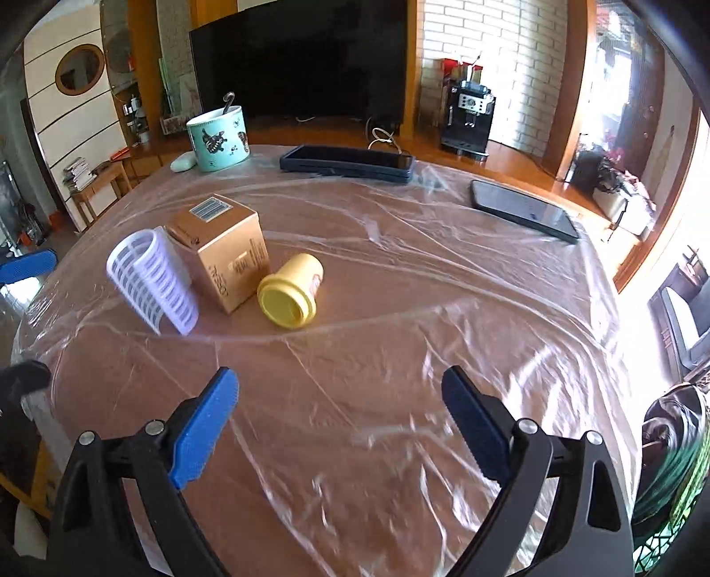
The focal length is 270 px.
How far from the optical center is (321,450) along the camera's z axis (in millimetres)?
124

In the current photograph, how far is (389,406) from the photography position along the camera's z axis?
13.8 centimetres

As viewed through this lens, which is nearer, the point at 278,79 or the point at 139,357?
the point at 139,357

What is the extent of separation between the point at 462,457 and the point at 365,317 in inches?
4.08

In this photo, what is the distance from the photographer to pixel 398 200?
0.257 m

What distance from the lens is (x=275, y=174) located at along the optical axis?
30.2 cm

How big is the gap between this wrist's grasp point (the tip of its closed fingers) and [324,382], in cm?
2.3

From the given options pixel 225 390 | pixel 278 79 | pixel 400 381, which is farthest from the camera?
pixel 278 79

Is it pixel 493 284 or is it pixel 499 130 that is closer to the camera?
pixel 493 284

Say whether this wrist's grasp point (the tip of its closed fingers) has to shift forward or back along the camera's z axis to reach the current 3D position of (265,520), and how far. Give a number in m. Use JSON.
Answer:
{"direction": "back", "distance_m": 0.030}

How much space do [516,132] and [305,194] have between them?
1636mm

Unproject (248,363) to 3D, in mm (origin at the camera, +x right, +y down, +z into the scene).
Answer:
(-56, 39, 155)

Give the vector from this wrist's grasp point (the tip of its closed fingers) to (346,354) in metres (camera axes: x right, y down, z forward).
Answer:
(0.002, -0.004, 0.029)

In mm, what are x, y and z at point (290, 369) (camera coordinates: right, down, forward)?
(-29, 40, 152)

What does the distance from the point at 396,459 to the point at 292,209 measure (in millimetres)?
226

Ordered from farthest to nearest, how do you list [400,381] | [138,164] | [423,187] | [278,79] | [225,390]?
[138,164]
[278,79]
[423,187]
[400,381]
[225,390]

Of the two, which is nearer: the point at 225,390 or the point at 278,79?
the point at 225,390

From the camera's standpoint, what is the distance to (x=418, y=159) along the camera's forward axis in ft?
3.322

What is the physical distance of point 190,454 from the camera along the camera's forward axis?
6.4 cm

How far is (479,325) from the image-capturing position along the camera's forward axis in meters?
0.166

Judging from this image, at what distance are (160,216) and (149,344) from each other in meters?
0.188

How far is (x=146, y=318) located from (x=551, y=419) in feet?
0.888

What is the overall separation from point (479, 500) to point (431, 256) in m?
0.175

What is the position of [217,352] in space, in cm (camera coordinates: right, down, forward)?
(-7.9, 3.4, 15.9)

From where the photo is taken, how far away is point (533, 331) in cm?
16.0

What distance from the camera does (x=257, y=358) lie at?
15.7cm

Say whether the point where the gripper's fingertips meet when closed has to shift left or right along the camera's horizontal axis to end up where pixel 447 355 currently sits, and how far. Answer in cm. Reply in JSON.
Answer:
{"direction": "right", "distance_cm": 6.3}
